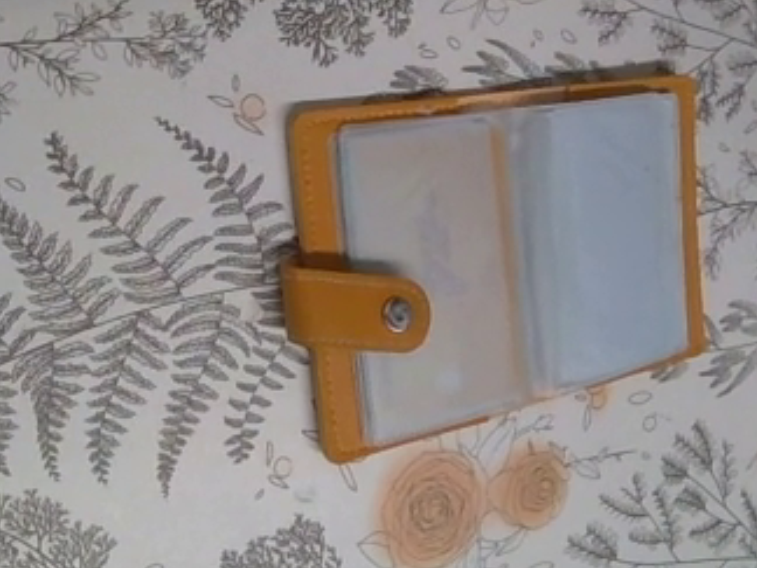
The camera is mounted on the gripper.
Distance from the claw tips to the card holder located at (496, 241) is estimated at 20.0 centimeters.
